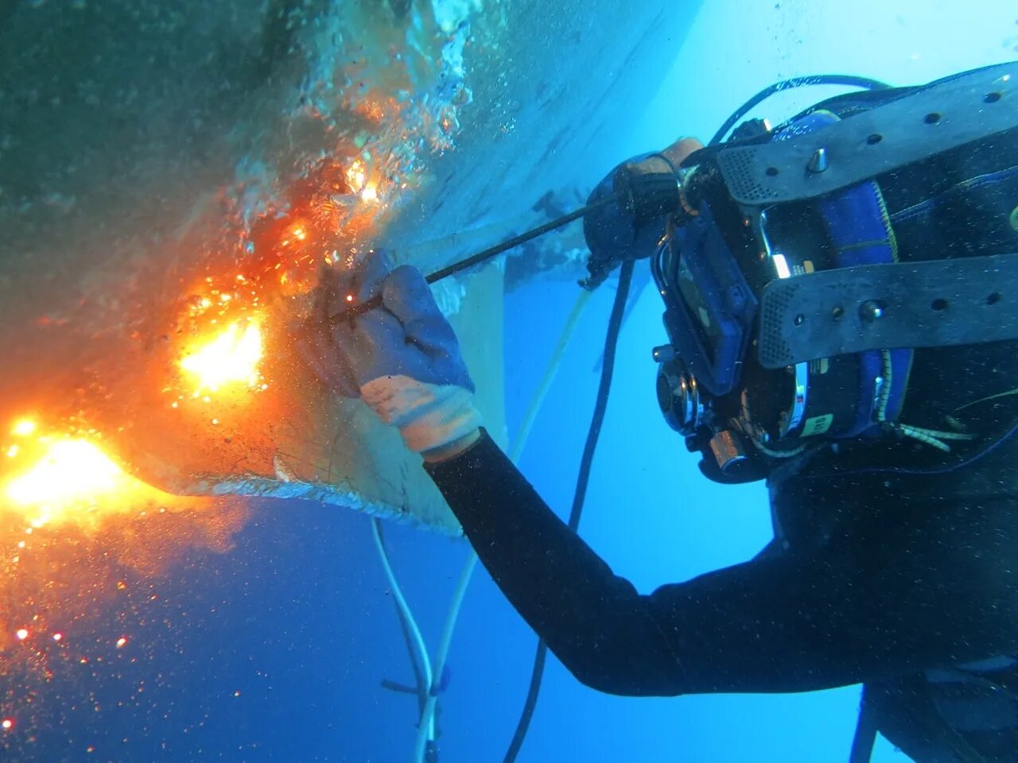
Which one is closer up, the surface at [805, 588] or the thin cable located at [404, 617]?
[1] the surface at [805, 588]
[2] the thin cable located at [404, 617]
[1] the surface at [805, 588]
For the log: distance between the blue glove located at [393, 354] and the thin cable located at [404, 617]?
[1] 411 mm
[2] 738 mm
[2] 738 mm
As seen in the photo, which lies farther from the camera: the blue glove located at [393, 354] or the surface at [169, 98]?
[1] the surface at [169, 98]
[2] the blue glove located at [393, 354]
[2] the blue glove located at [393, 354]
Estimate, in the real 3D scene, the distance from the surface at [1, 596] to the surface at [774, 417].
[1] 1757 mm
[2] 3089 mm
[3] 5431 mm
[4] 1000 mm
[4] 1000 mm
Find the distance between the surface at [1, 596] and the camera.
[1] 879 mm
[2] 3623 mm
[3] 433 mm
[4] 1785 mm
[1] 879 mm
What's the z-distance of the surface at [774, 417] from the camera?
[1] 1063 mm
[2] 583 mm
[2] 583 mm
